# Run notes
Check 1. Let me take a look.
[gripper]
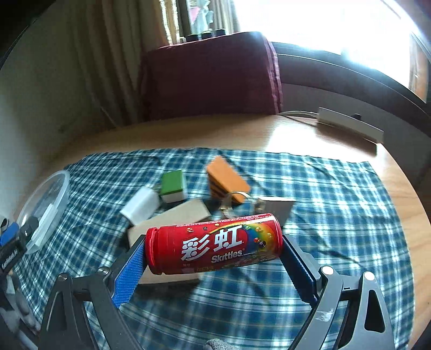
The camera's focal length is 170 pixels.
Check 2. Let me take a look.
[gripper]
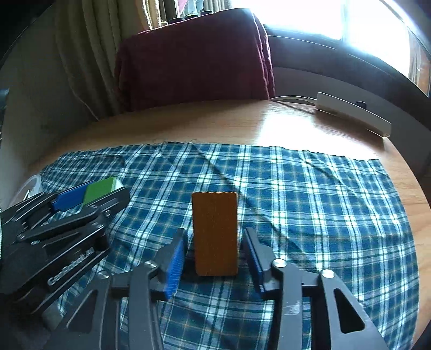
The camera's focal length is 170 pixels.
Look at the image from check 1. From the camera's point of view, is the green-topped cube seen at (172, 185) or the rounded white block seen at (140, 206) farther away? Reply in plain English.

The green-topped cube is deeper.

